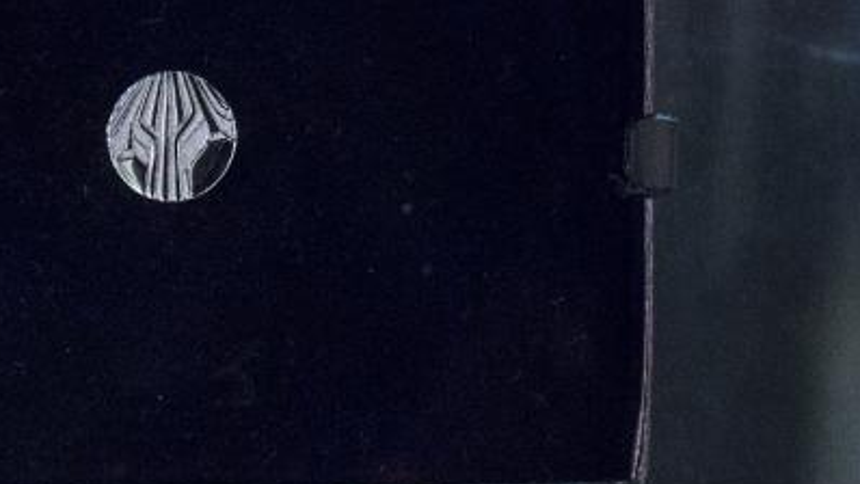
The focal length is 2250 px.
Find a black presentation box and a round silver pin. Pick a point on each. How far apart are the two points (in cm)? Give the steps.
Black presentation box: at (301, 234), depth ≈ 24.3 cm
Round silver pin: at (171, 137), depth ≈ 24.1 cm
Difference across the image ≈ 1.7 cm
Depth difference = 24.3 − 24.1 = 0.2 cm
Distance = √(difference across the image² + depth difference²) = √(1.7² + 0.2²) = 1.7 cm
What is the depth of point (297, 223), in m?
0.243
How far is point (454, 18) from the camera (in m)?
0.242
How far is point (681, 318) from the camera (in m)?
0.264
